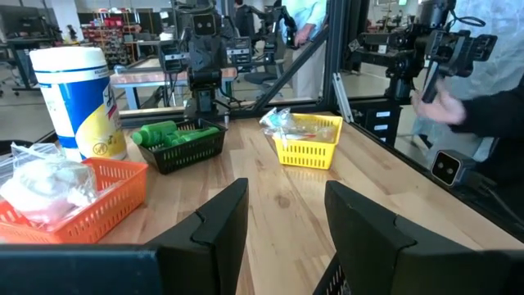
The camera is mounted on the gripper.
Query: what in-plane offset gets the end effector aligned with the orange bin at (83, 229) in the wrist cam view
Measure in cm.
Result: 21.6 left / 13.2 down
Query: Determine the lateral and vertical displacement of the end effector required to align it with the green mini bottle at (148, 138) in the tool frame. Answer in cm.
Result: 21.6 left / 8.5 down
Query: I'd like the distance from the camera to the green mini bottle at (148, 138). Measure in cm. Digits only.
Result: 46.9
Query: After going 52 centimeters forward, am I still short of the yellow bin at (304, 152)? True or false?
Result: false
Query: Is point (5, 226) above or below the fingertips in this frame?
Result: below
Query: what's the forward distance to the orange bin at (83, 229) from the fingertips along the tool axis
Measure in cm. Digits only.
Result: 15.2
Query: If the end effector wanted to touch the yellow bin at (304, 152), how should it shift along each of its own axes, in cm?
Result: 6.0 right / 10.8 down / 33.8 forward
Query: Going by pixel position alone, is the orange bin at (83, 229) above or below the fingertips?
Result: below
